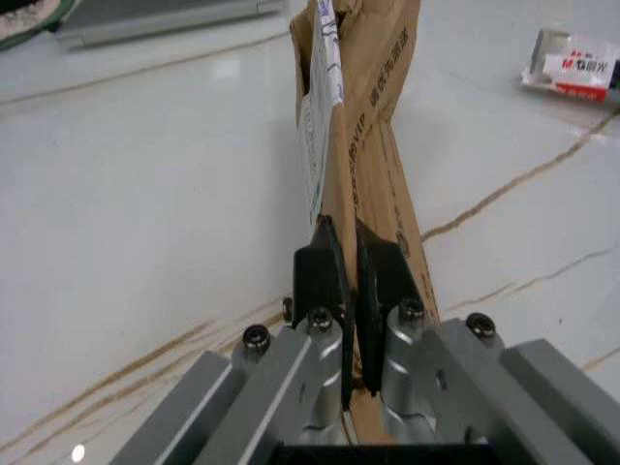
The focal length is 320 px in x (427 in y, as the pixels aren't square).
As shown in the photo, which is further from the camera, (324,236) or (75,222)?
(75,222)

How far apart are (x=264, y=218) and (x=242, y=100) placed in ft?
0.427

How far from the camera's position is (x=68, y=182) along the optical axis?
11.11 inches

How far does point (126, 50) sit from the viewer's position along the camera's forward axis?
1.321 ft

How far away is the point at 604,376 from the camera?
16.3cm

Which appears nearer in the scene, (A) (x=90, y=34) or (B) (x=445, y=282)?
(B) (x=445, y=282)

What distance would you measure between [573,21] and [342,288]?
42.1cm

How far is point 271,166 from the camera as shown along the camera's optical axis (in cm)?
26.8

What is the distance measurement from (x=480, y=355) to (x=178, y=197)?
0.242 m

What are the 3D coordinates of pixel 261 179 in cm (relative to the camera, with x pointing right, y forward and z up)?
(-3.9, 26.1, 3.3)

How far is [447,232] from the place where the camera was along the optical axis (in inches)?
8.62

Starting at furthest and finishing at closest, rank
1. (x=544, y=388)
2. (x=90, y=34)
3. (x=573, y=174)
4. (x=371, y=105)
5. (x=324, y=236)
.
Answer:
(x=90, y=34) → (x=573, y=174) → (x=371, y=105) → (x=324, y=236) → (x=544, y=388)

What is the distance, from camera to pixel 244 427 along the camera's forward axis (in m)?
0.062

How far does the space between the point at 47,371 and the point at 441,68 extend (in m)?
0.379

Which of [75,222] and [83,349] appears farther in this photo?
[75,222]

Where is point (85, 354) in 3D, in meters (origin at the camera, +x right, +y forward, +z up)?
(-0.141, 0.196, -0.058)

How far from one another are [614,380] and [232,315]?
214 mm

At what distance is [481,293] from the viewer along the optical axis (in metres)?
0.193

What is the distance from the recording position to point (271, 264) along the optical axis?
0.217m

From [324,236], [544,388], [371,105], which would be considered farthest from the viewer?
[371,105]

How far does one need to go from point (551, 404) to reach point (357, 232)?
2.90 inches

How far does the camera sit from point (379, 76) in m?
0.183

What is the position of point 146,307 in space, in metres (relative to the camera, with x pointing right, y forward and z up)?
(-0.108, 0.209, -0.038)
